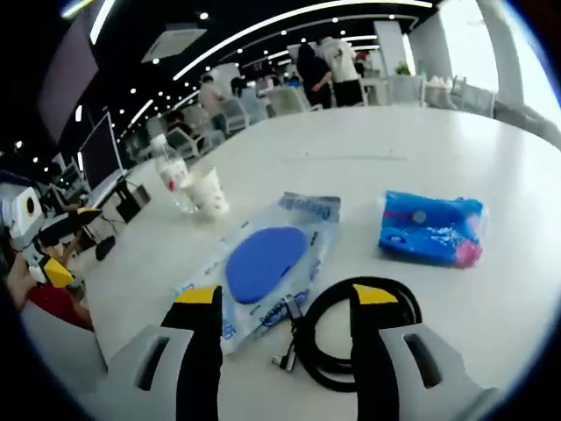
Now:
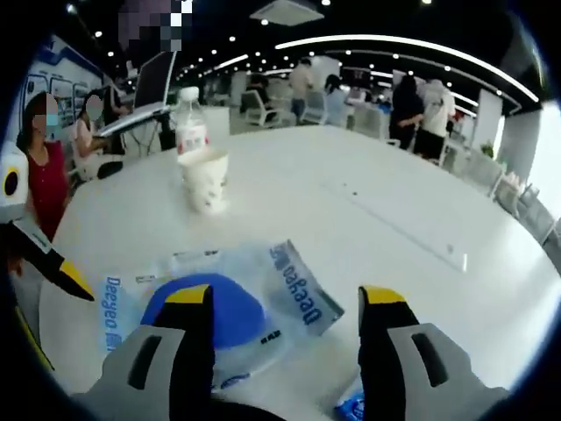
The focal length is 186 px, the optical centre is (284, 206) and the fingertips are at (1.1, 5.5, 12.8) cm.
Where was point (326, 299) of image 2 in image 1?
[326, 199]
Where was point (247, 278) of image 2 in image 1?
[277, 222]
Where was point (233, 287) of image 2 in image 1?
[273, 229]
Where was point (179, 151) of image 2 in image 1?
[171, 187]
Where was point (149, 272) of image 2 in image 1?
[211, 262]
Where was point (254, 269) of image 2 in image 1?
[277, 216]
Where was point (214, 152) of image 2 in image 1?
[202, 171]
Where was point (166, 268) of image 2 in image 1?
[222, 251]
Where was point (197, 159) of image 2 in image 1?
[195, 178]
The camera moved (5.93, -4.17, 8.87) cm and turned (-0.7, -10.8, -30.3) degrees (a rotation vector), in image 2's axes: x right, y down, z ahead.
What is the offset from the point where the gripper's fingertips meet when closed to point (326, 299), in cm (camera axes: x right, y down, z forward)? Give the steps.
In image 1: (326, 199)
Lens distortion: too large to triangulate
Depth by eye ≈ 12.3 cm
Right of the camera ≈ 3.1 cm
Down from the camera ≈ 6.9 cm
Offset = (right, down, depth) − fingertips = (3.1, 6.9, 12.3) − (1.1, 5.5, 12.8) = (2.0, 1.4, -0.5) cm
Between the fingers? maybe
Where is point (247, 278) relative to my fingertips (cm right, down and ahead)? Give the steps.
In image 1: (277, 222)
Lens distortion: small
With the camera's turn undone = (277, 222) rotated by (0.7, 10.8, 30.3) degrees = (304, 223)
Shift in x = 304 − 247 = 57 px
Pixels from centre = 304 − 284 = 20 px
Depth = (focal length × move right − pixels from centre × move ahead) / shift = (186 × 5.93 − 20 × 8.87) / 57 = (1102.98 − 177.4) / 57 = 925.58 / 57 = 16.2 cm
Right of the camera ≈ -3.4 cm
Down from the camera ≈ 6.7 cm
Offset = (right, down, depth) − fingertips = (-3.4, 6.7, 16.2) − (1.1, 5.5, 12.8) = (-4.5, 1.2, 3.4) cm
Between the fingers? no
